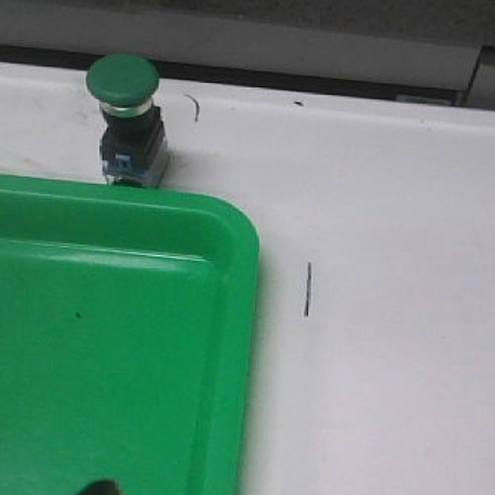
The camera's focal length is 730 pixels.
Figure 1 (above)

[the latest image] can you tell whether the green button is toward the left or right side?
left
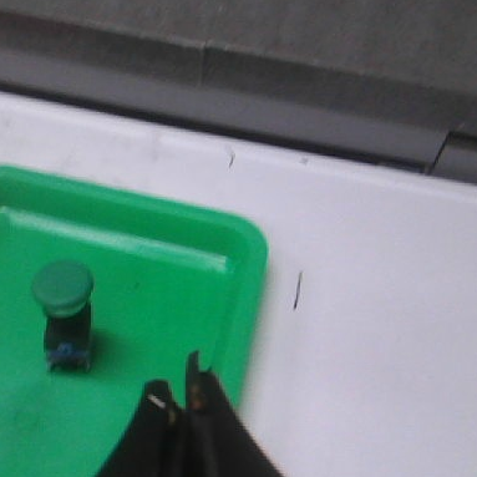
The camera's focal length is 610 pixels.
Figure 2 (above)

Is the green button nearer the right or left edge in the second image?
left
